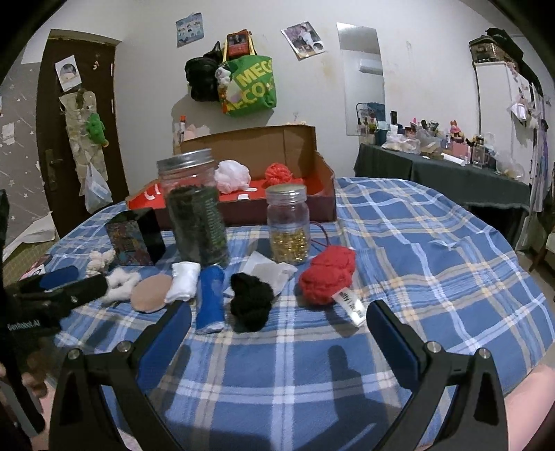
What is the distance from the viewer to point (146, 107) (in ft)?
3.688

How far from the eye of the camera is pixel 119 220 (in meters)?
0.215

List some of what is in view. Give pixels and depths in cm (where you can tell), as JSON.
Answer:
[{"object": "dark box", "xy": [135, 239], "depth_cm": 22.1}, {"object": "black woolly ball", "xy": [252, 300], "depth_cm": 14.7}, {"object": "open cardboard box", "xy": [324, 173]}, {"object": "red ball", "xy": [278, 174], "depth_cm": 45.2}, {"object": "pink puff", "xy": [232, 175], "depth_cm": 43.0}, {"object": "blue roll", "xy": [210, 298], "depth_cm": 16.8}]

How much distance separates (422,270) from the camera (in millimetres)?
182

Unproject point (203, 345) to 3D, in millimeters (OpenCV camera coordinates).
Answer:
(-57, 79, 141)

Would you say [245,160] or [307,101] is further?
[307,101]

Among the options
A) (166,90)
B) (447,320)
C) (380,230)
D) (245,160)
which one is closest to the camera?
(447,320)

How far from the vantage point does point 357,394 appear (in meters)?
0.098

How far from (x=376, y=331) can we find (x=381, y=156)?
1.094 meters

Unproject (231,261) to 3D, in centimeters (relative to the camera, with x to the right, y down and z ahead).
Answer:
(-5.3, 2.4, 23.8)

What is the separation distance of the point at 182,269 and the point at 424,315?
0.226 metres

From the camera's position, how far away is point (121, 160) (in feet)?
4.305

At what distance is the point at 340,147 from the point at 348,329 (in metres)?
1.376

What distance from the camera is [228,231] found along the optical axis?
28.6 cm

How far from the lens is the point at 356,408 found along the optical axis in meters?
0.089

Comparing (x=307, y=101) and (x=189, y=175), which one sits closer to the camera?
(x=189, y=175)

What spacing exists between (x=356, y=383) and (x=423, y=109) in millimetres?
1738

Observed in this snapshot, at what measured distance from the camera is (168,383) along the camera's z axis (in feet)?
0.358
